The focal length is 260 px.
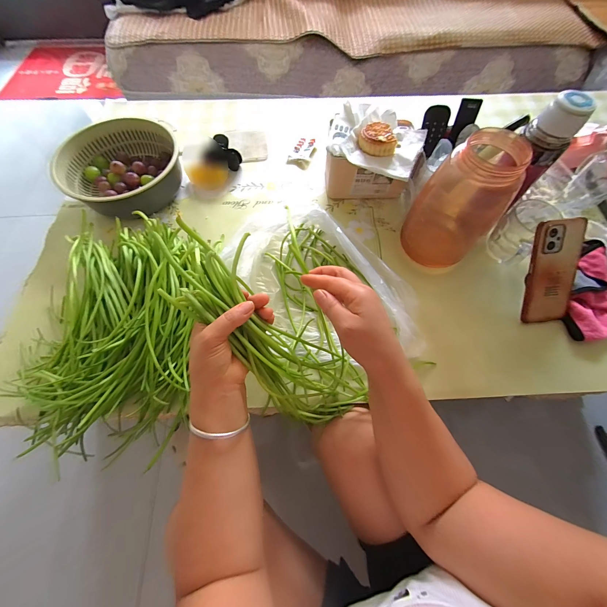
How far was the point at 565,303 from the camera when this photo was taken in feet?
1.42

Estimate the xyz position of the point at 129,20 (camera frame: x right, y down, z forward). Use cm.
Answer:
(-65.1, -106.1, 98.1)

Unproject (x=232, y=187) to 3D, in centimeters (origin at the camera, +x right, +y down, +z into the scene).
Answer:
(-15.5, -25.2, 56.8)

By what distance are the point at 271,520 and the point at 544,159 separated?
64.7cm

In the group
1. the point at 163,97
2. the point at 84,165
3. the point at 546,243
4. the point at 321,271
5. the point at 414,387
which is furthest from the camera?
the point at 163,97

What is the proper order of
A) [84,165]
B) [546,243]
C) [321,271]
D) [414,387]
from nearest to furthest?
[414,387]
[321,271]
[546,243]
[84,165]

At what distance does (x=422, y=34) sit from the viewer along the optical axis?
96.9 centimetres

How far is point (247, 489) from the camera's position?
297mm

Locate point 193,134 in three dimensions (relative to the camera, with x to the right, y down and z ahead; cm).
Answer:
(-27.0, -41.5, 64.3)

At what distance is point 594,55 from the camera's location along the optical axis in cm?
100.8

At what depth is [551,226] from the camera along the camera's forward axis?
1.262 ft

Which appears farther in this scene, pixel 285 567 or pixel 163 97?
pixel 163 97

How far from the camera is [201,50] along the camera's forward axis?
3.110 ft

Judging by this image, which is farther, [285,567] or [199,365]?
[285,567]

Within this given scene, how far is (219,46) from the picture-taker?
949 millimetres

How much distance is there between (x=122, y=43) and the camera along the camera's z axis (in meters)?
0.95

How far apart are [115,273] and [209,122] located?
0.49m

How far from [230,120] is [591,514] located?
1.83 m

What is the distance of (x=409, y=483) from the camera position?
0.31m

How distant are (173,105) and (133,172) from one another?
0.924ft

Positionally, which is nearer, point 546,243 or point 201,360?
point 201,360

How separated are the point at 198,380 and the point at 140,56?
1276 mm

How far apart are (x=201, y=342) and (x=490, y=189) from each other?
1.342 ft
